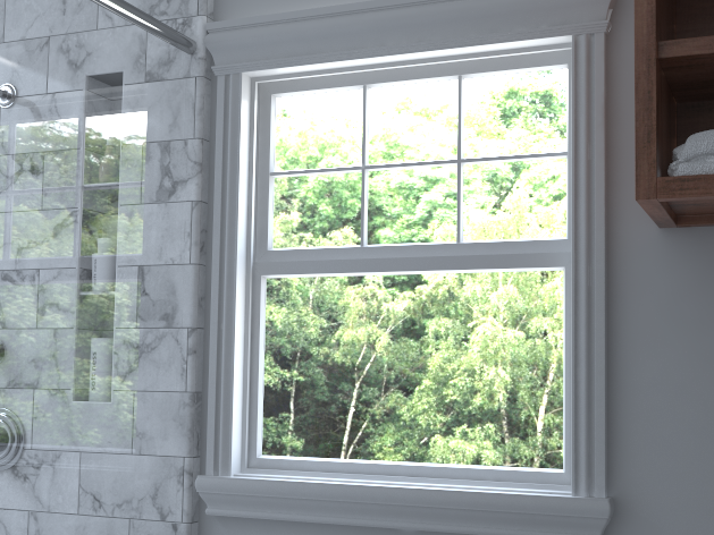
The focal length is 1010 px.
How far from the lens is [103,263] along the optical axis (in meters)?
5.54

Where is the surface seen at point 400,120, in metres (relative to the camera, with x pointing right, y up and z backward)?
(0.68, 2.32, -15.96)

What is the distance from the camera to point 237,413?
2515mm

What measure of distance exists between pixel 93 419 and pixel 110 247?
1.07 metres

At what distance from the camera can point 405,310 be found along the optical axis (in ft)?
49.2

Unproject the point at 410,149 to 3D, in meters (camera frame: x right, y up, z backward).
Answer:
(0.84, 1.85, -15.81)

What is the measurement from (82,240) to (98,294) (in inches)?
13.0

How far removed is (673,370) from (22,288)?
154 inches

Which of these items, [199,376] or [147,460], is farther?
[147,460]

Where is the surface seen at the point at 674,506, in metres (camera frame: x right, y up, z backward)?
(0.67, -0.50, -2.07)

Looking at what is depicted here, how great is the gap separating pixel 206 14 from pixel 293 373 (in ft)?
41.0

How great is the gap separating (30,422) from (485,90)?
12.2m

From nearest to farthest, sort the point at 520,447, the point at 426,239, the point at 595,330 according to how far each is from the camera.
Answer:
1. the point at 595,330
2. the point at 520,447
3. the point at 426,239

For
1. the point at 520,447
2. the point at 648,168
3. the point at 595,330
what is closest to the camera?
the point at 648,168

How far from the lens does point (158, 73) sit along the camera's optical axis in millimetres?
6374

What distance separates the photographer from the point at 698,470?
206 centimetres

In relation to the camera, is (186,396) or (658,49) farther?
(186,396)

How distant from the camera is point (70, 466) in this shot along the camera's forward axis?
4.79 m

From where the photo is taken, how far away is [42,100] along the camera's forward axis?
19.2ft

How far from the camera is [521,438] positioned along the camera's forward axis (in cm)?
1417

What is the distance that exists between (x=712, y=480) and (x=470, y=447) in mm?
12454

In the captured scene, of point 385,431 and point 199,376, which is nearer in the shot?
point 199,376

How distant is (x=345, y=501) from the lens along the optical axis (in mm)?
2324
